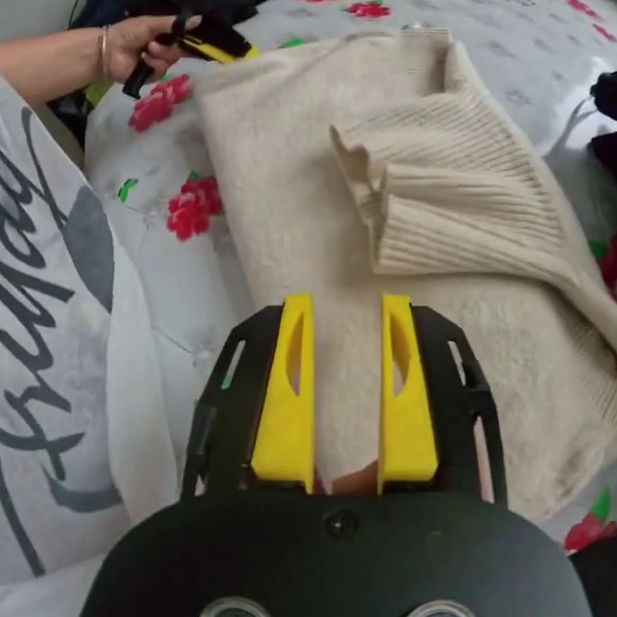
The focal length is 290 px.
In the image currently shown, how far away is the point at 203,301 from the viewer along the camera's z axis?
10.61 inches

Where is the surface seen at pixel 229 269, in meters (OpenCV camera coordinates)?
(-0.077, -0.037, 0.270)

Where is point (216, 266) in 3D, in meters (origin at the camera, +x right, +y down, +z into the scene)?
(-0.091, -0.041, 0.273)

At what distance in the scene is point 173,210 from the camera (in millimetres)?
296

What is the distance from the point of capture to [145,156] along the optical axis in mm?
328

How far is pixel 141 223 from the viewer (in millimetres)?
304

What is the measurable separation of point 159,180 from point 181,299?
165mm

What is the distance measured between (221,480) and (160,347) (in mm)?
250

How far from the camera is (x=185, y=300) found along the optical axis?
0.898ft

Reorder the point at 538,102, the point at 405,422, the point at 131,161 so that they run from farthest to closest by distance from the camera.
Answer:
the point at 131,161, the point at 538,102, the point at 405,422

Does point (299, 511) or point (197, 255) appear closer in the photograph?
point (299, 511)

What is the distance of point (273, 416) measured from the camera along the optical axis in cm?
7.3

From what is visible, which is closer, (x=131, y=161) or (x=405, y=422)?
(x=405, y=422)

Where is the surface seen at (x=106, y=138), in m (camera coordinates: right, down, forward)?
(-0.346, -0.282, 0.365)

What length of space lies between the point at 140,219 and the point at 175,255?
0.08 m

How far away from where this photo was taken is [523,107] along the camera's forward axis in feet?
0.78

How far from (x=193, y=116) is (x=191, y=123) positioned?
15 millimetres

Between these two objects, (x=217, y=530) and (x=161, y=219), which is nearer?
(x=217, y=530)

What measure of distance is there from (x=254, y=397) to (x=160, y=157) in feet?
1.23

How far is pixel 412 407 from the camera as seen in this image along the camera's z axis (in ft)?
0.23

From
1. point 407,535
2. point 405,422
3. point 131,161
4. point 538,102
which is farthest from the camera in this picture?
point 131,161

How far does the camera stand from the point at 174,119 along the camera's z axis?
0.33 m

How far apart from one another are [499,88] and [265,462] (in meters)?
0.45
